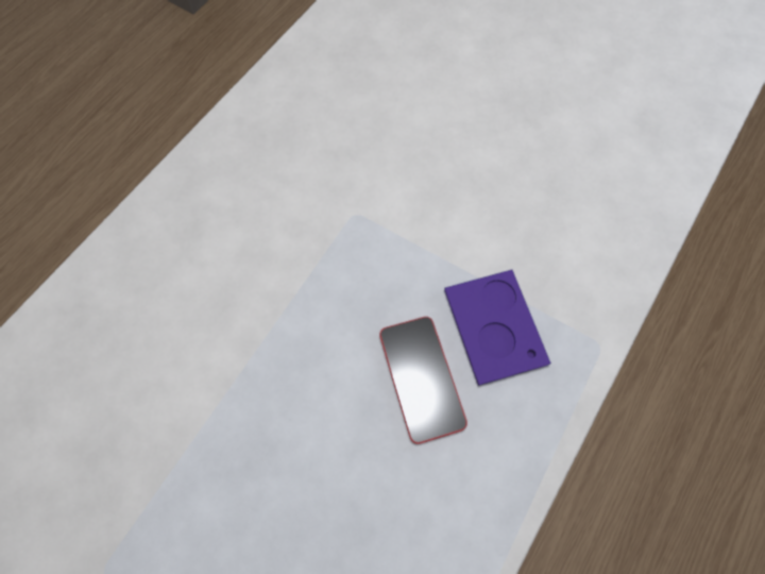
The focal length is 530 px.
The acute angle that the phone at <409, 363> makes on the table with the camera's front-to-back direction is 16 degrees.
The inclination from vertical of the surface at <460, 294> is 90 degrees.
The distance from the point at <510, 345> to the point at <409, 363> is 5.0 inches.
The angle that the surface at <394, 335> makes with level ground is 0 degrees.
